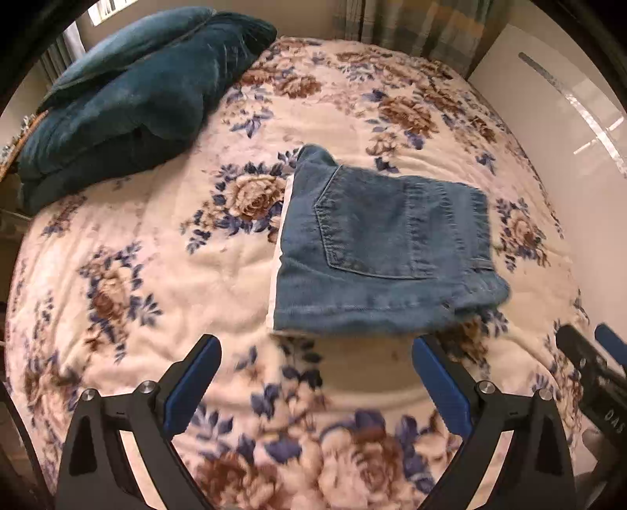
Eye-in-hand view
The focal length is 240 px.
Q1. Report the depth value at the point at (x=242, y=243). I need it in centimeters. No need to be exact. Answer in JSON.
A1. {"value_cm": 38}

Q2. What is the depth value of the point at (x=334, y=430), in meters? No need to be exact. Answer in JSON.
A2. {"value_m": 0.29}

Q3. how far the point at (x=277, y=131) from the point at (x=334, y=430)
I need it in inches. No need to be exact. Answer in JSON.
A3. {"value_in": 23}

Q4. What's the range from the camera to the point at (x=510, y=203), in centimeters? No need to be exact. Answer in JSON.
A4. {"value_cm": 45}

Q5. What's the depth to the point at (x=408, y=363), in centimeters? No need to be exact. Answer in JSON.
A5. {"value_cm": 33}

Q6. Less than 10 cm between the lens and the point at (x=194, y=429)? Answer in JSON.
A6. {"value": false}

